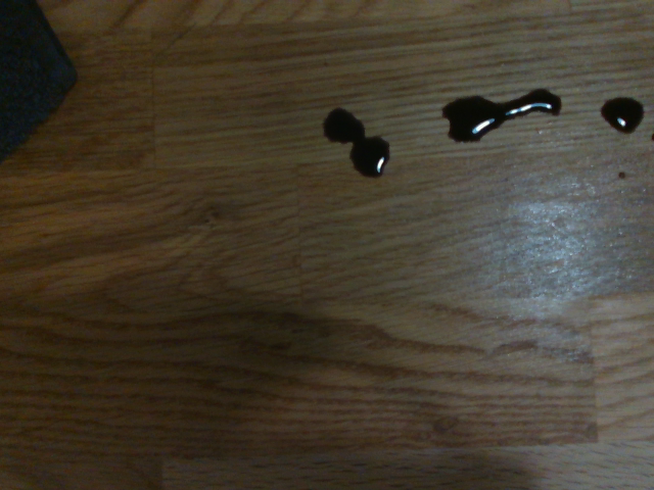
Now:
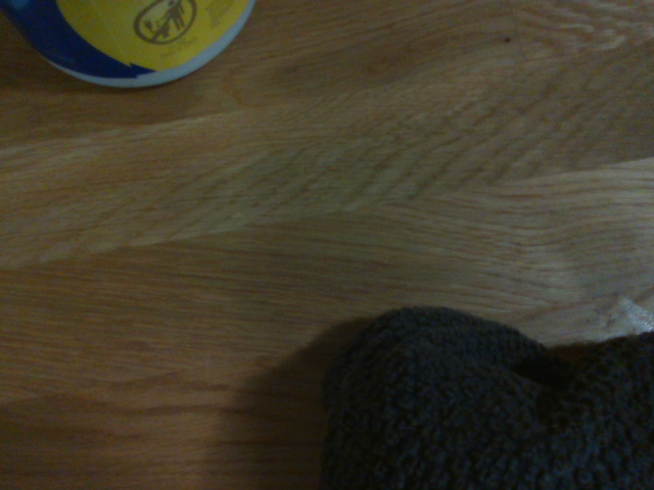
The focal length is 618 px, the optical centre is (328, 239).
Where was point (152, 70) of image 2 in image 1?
out of view
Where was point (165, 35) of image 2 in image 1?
out of view
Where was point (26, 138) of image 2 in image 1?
out of view
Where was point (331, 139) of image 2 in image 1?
out of view
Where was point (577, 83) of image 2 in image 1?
out of view
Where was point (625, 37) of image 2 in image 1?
out of view
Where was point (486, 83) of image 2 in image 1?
out of view
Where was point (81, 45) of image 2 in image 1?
out of view
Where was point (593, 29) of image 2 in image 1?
out of view
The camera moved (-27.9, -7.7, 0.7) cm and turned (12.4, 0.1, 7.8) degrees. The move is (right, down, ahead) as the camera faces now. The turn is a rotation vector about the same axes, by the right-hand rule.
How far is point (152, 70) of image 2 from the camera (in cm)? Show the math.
In image 1: out of view, so can't triangulate
Depth: about 22.9 cm
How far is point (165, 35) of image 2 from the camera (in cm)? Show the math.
In image 1: out of view, so can't triangulate
Depth: about 21.4 cm
